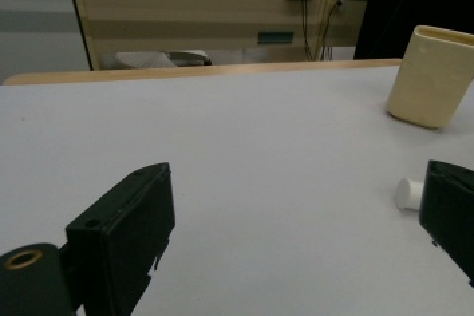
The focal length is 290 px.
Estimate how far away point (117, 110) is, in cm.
34.1
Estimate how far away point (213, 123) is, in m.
0.339
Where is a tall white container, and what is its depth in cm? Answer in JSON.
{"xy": [445, 54], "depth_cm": 33.2}
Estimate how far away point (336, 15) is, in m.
1.623
